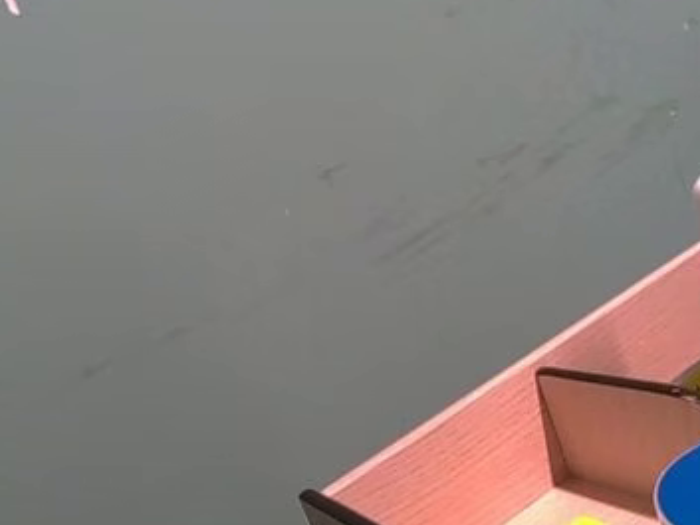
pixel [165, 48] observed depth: 38.9 cm
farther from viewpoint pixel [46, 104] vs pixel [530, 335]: pixel [530, 335]
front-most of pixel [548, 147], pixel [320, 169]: pixel [320, 169]
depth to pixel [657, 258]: 55.1 cm
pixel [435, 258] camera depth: 47.3 cm
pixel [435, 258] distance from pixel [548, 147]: 10.3 cm
